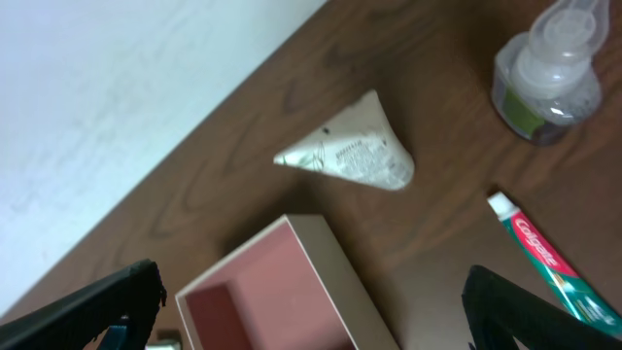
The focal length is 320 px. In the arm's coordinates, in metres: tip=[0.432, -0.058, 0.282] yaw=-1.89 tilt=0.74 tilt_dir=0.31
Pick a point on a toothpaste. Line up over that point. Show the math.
Toothpaste: pixel (588, 307)
Going straight down, the gripper lands at: (433, 240)
Error right in the picture ≈ 0.126 m
Error up in the picture ≈ -0.052 m
Picture right, in the arm's axes = (cos(yaw), sin(yaw)) = (cos(-1.89), sin(-1.89)) = (-0.314, -0.949)
Picture up, in the arm's axes = (-sin(yaw), cos(yaw)) = (0.949, -0.314)
Move = error right × picture right + error up × picture up = 0.126 × (-0.314, -0.949) + (-0.052) × (0.949, -0.314) = (-0.089, -0.103) m
Goal = tip + move = (0.432, -0.058) + (-0.089, -0.103) = (0.343, -0.161) m
Length of the move = √((-0.089)² + (-0.103)²) = 0.136 m
Already lined up (within 0.02 m)? 0.136 ≥ 0.02, so no
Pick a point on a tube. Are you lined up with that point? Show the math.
Tube: pixel (353, 150)
Going straight down, the gripper lands at: (433, 240)
Error right in the picture ≈ -0.030 m
Error up in the picture ≈ 0.071 m
Picture right, in the arm's axes = (cos(yaw), sin(yaw)) = (cos(-1.89), sin(-1.89)) = (-0.314, -0.949)
Picture up, in the arm's axes = (-sin(yaw), cos(yaw)) = (0.949, -0.314)
Move = error right × picture right + error up × picture up = -0.030 × (-0.314, -0.949) + 0.071 × (0.949, -0.314) = (0.077, 0.006) m
Goal = tip + move = (0.432, -0.058) + (0.077, 0.006) = (0.509, -0.052) m
Length of the move = √(0.077² + 0.006²) = 0.077 m
Lined up (within 0.02 m)? 0.077 ≥ 0.02, so no
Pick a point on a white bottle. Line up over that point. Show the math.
White bottle: pixel (545, 87)
Going straight down, the gripper lands at: (433, 240)
Error right in the picture ≈ 0.093 m
Error up in the picture ≈ 0.113 m
Picture right, in the arm's axes = (cos(yaw), sin(yaw)) = (cos(-1.89), sin(-1.89)) = (-0.314, -0.949)
Picture up, in the arm's axes = (-sin(yaw), cos(yaw)) = (0.949, -0.314)
Move = error right × picture right + error up × picture up = 0.093 × (-0.314, -0.949) + 0.113 × (0.949, -0.314) = (0.078, -0.124) m
Goal = tip + move = (0.432, -0.058) + (0.078, -0.124) = (0.510, -0.182) m
Length of the move = √(0.078² + (-0.124)²) = 0.146 m
Already lined up (within 0.02 m)? 0.146 ≥ 0.02, so no
